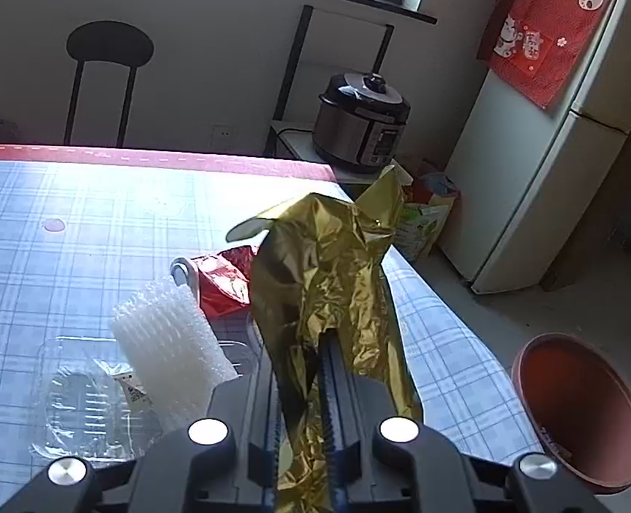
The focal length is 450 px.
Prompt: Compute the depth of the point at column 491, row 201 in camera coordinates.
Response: Approximately 169.4 centimeters

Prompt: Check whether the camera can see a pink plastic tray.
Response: No

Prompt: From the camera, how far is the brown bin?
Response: Approximately 60.9 centimeters

